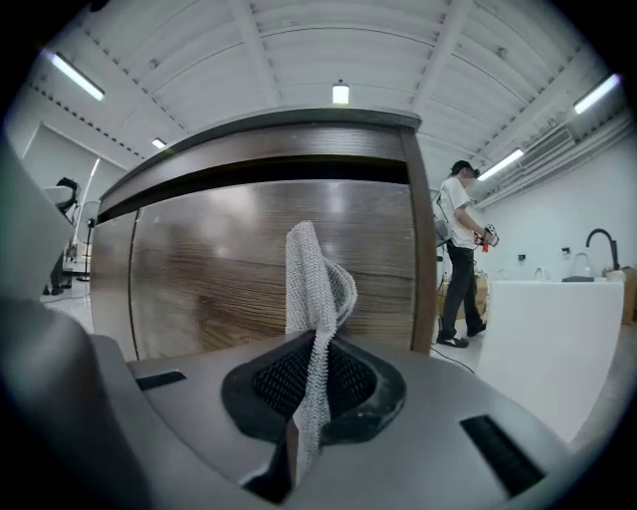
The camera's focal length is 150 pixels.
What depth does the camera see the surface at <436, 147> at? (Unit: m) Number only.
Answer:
1.979
